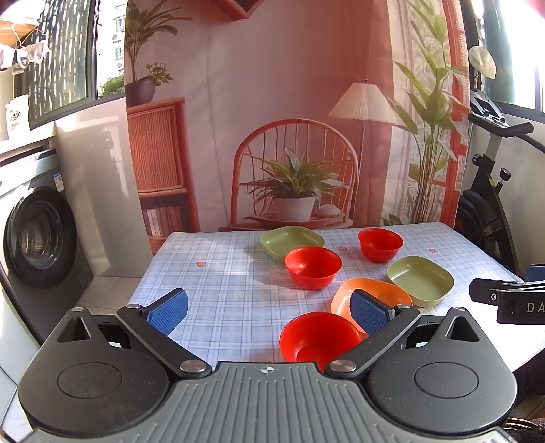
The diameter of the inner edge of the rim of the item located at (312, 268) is 4.1 in.
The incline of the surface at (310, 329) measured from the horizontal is 66°.
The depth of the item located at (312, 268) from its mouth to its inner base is 1.6 in.
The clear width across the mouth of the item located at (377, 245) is 4.2 in.
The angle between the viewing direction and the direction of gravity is 66°.
